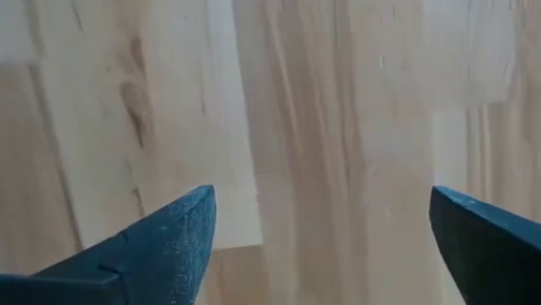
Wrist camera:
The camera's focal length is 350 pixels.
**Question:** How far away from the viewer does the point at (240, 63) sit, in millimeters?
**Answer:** 163 millimeters.

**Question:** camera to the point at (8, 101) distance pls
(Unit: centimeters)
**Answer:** 17.0 centimeters.

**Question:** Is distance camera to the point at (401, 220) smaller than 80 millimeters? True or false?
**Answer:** False.

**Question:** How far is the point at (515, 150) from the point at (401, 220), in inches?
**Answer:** 2.6 inches.

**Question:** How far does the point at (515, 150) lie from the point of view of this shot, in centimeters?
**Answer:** 16.3 centimeters.

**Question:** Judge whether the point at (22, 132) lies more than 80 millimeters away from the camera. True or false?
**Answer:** True.

